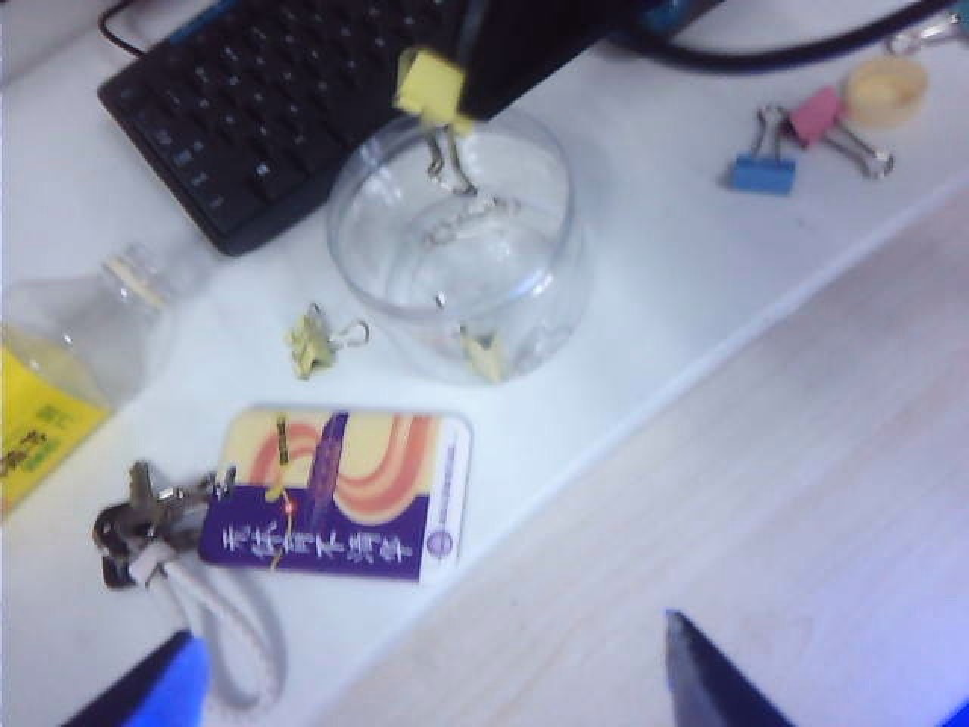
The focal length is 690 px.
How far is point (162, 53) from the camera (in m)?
0.38
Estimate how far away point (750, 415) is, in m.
0.33
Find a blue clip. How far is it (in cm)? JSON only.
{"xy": [754, 173], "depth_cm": 30.5}
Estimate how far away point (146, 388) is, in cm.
33.5
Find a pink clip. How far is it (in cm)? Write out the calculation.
Position in the image: (819, 112)
Opposite edges: (795, 133), (840, 98)
Size in pixels = sqrt((840 - 795)^2 + (133 - 98)^2) = 57 px
Actual size ≈ 2.6 cm
Depth = focal length * actual size / size in pixels = 690 * 2.6 / 57 = 31.5 cm
